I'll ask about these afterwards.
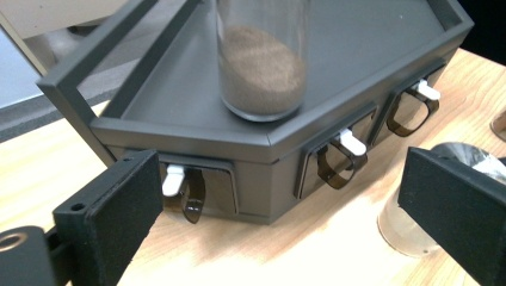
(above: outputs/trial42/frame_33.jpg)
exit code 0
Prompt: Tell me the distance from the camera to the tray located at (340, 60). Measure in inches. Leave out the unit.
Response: 9.3

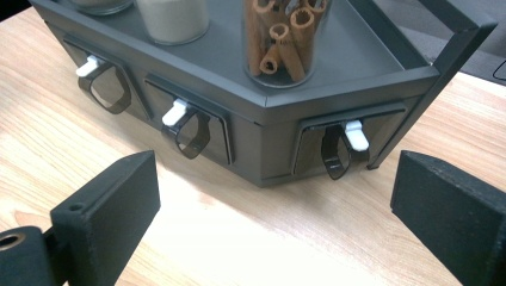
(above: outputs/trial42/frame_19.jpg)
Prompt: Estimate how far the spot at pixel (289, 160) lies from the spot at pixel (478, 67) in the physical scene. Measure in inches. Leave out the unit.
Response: 54.7

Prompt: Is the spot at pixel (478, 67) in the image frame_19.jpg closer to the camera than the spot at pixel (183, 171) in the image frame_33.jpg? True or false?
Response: false

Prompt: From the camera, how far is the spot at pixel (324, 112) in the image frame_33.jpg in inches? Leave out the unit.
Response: 6.9

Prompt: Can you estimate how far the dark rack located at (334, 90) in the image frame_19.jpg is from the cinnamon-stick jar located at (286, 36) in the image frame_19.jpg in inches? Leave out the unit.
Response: 1.7

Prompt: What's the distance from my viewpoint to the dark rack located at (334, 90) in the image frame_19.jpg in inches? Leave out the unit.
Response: 6.2

